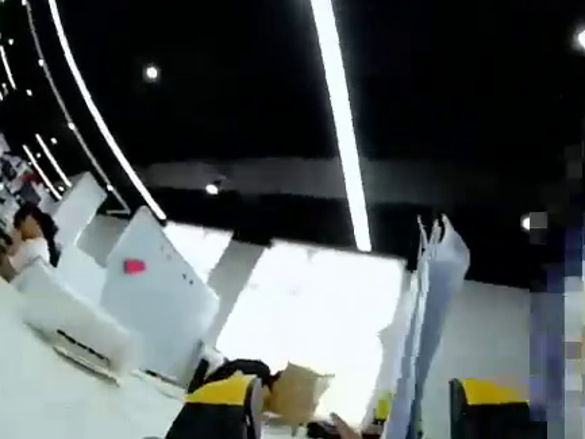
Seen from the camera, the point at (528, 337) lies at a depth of 6.1 feet.
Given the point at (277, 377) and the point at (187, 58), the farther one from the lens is the point at (187, 58).
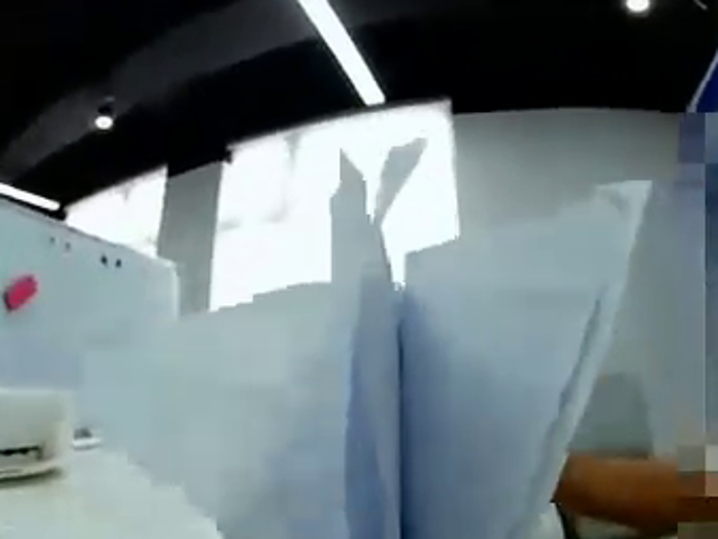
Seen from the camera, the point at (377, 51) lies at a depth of 8.8 feet.
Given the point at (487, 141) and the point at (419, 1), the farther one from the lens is the point at (487, 141).
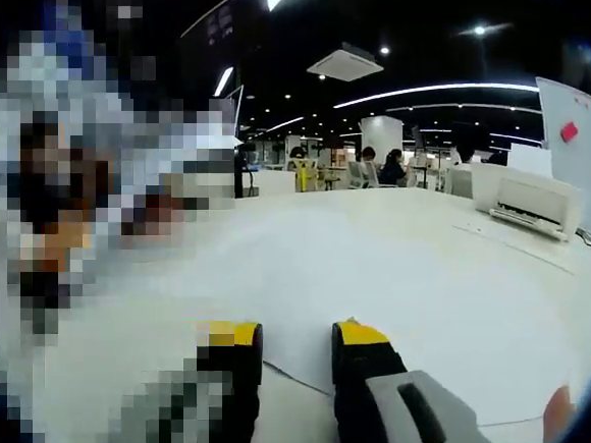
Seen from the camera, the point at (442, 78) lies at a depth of 8.7 feet.
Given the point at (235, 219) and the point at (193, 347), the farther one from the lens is the point at (235, 219).
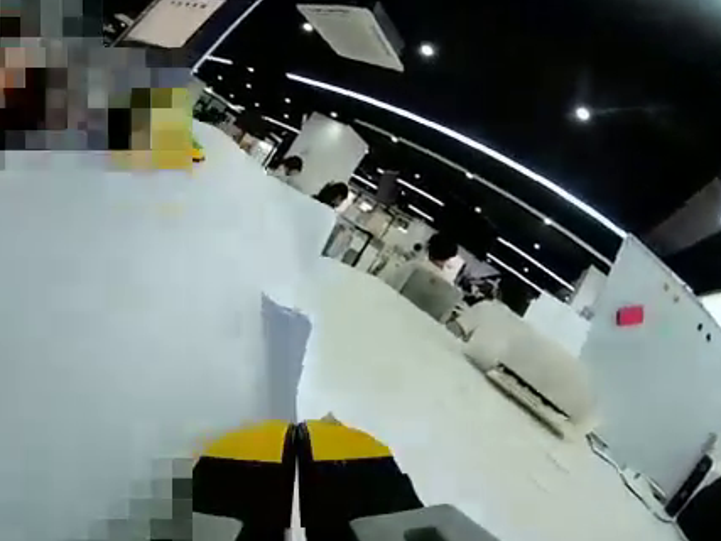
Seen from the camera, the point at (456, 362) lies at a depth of 2.2 feet.
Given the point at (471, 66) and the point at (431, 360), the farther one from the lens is the point at (471, 66).
